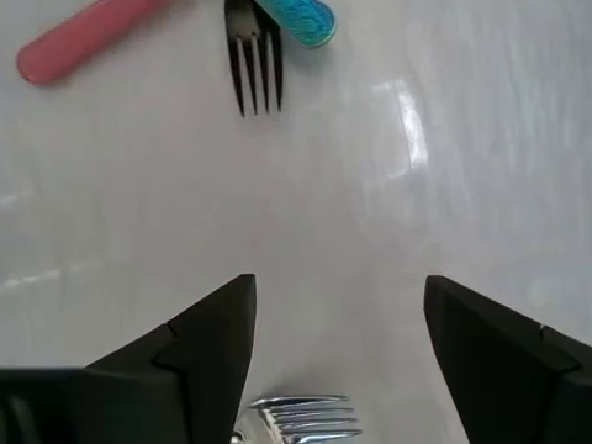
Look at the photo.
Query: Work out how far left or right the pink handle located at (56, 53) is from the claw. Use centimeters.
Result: left: 13.2
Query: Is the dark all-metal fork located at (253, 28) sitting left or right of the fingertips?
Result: left
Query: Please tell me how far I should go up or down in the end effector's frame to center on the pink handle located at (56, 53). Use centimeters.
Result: up: 6.6
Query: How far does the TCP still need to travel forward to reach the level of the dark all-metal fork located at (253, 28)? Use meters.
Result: 0.114
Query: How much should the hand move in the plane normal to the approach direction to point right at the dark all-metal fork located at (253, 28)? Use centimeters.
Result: left: 3.6, up: 7.6
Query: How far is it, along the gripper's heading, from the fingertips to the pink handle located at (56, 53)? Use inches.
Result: 4.5
